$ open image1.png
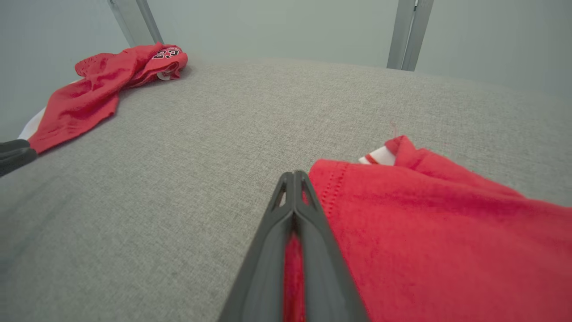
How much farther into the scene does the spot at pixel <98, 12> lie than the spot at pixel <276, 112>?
554 mm

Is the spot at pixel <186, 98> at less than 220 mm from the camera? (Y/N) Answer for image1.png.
N

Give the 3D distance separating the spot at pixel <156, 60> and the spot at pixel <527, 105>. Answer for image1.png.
460 mm

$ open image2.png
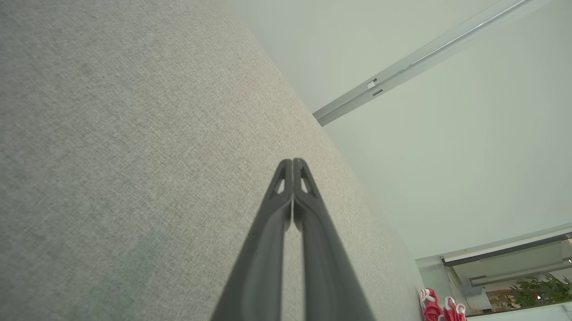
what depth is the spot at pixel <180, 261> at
144 mm

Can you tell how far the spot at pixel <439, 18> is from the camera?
571 mm

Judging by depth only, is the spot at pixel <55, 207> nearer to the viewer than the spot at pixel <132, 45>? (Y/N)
Y

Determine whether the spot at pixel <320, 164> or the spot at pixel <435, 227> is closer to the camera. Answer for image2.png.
the spot at pixel <320, 164>

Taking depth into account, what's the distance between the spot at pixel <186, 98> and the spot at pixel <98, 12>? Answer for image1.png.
893 mm

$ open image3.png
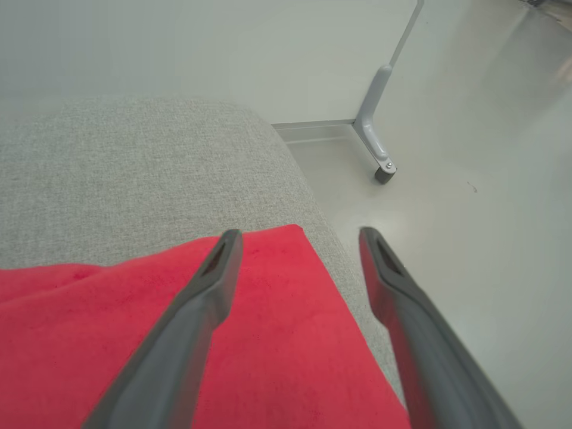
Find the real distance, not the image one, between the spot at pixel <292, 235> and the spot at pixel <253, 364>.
96 mm

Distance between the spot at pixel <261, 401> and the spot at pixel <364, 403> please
60 mm

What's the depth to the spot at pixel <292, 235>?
222 mm

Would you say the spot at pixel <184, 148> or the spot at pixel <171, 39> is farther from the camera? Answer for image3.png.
the spot at pixel <171, 39>

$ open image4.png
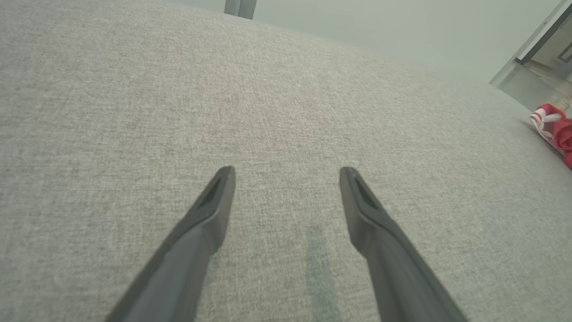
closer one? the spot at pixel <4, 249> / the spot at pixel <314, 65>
the spot at pixel <4, 249>

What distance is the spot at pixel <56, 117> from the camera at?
117 mm

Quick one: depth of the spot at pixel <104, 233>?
93 mm

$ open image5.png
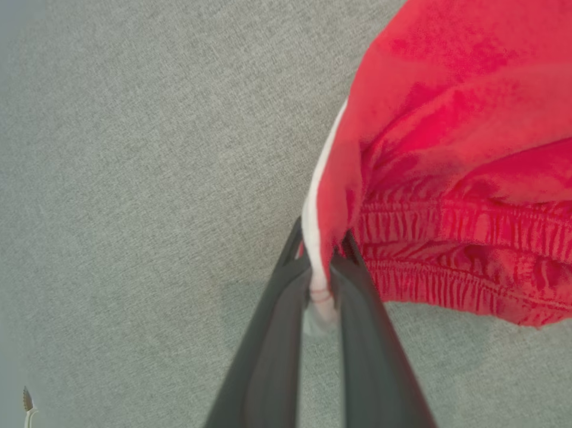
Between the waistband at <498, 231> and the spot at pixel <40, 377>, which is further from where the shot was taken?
the spot at pixel <40, 377>

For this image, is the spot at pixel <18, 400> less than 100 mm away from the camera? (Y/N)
N

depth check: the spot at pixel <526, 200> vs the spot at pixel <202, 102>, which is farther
the spot at pixel <202, 102>

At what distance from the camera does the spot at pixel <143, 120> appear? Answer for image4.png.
133 mm

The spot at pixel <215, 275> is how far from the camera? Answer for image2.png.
157 mm

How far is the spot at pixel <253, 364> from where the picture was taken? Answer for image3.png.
152 mm

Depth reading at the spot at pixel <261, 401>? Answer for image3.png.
146 mm

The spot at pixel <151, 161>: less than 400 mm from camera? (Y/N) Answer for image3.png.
Y

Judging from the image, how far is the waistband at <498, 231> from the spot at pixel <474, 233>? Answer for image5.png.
10 mm

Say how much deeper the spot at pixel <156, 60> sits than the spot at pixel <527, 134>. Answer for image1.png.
157 mm

